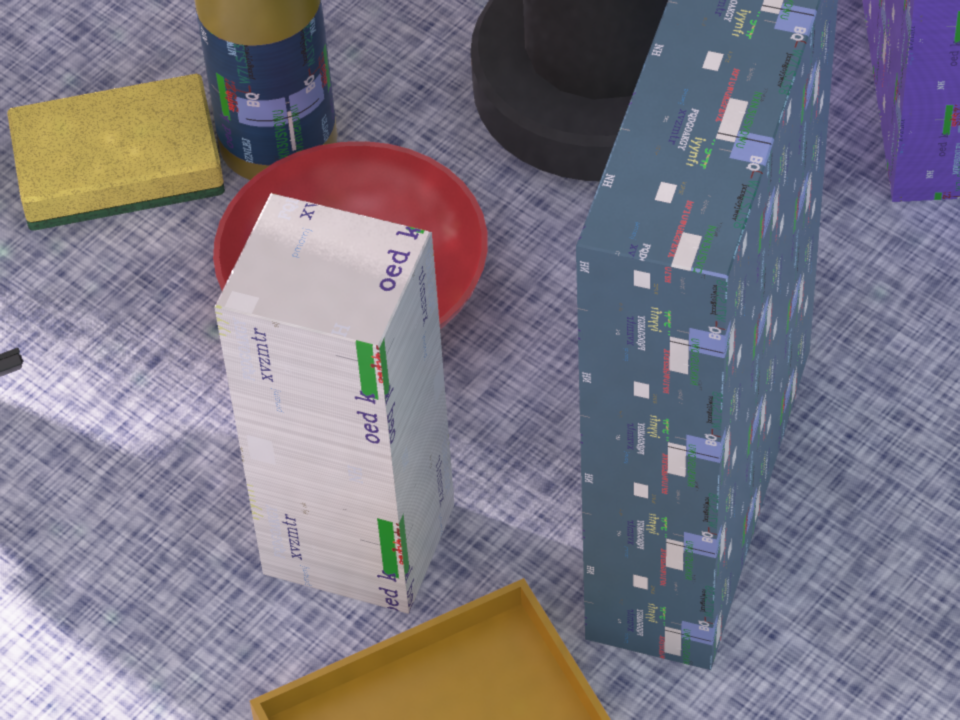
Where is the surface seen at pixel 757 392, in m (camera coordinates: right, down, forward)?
(0.121, 0.014, 1.287)

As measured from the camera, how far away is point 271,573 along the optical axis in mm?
1385

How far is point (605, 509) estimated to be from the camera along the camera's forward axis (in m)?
1.269

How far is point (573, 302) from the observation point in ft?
4.854

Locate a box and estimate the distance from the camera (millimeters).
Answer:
(697, 313), 1141 millimeters

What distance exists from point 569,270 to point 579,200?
46 mm

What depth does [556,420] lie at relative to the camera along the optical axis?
143.6 cm

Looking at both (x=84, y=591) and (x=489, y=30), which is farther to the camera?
(x=489, y=30)

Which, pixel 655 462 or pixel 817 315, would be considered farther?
pixel 817 315

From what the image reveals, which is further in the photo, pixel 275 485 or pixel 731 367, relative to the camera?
pixel 275 485

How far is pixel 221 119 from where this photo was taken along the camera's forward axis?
151.2 centimetres

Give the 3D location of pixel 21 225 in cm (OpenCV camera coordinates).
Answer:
(-23.6, -6.9, 152.5)

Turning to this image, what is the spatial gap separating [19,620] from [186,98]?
309 millimetres

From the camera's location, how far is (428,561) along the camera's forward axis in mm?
1385

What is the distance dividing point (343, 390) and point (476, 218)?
0.823 ft

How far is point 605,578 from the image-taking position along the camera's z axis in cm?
131.3

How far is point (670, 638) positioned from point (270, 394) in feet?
0.721

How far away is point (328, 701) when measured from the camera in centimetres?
134.3
